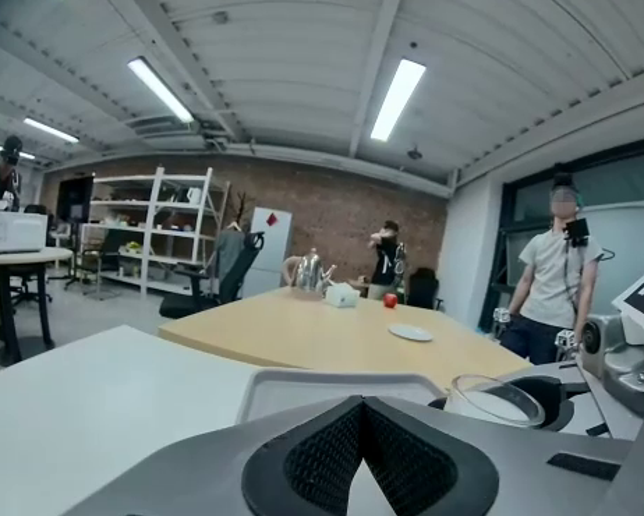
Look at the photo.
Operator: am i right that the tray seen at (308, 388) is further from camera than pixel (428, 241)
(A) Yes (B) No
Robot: B
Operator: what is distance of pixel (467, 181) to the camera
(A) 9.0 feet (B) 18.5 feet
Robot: A
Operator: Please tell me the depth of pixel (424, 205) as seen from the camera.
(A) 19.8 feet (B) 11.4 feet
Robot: B
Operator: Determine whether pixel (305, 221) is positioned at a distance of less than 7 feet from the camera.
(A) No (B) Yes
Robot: A
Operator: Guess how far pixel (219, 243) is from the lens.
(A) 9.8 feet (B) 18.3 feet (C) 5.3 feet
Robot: A
